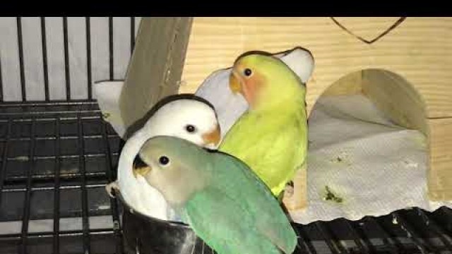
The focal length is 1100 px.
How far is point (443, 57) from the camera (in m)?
0.849
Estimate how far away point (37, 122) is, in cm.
101.1
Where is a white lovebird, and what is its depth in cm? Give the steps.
Location: (163, 123)
Edge pixels: (126, 202), (200, 98)
Span in pixels = √((200 - 126)² + (202 - 98)²) = 128 px
True span ≈ 8.6 cm
Distance = focal length · true span / span in pixels = 1100 · 8.6 / 128 = 73.9 cm
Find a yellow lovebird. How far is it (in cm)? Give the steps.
Location: (269, 120)
Edge pixels: (260, 53), (277, 196)
Span in pixels = √((277 - 260)² + (196 - 53)²) = 144 px
True span ≈ 9.9 cm
Distance = focal length · true span / span in pixels = 1100 · 9.9 / 144 = 75.6 cm
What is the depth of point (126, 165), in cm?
75.0
